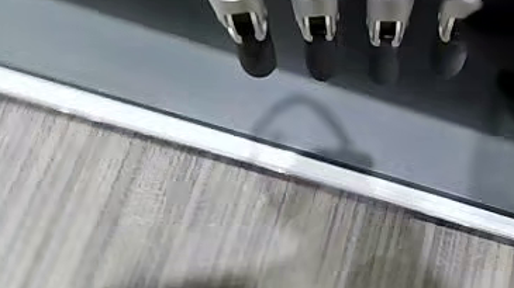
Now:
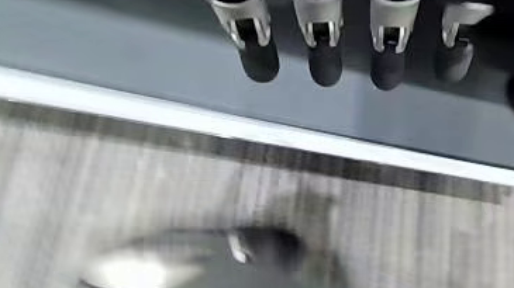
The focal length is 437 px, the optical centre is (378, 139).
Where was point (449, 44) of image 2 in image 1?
on the gripper
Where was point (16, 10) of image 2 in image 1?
[136, 31]
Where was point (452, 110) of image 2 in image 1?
out of view
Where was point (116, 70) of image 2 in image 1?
[223, 87]
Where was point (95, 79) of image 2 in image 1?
[205, 95]
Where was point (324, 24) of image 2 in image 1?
on the gripper
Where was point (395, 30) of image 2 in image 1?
on the gripper
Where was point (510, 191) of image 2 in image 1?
out of view
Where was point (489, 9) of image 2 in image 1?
on the gripper
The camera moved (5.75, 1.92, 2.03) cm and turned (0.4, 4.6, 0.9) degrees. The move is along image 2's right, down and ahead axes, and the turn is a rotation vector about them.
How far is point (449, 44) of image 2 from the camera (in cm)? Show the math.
Match in image 1: it moves with the camera, so can't triangulate
Depth by eye ≈ 14.7 cm
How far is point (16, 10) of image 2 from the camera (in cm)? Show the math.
Match in image 1: (136, 31)
Lens distortion: small
Without the rotation = (136, 31) rotated by (-0.4, -4.6, -0.9) degrees = (87, 33)
Disparity in x = 87 − 16 = 71 px
Pixels from centre = 87 − 378 = -291 px
Depth = (focal length × move right − pixels from centre × move ahead) / disparity = (437 × 5.75 − (-291) × 2.03) / 71 = (2512.75 − (-590.73)) / 71 = 3103.48 / 71 = 43.7 cm
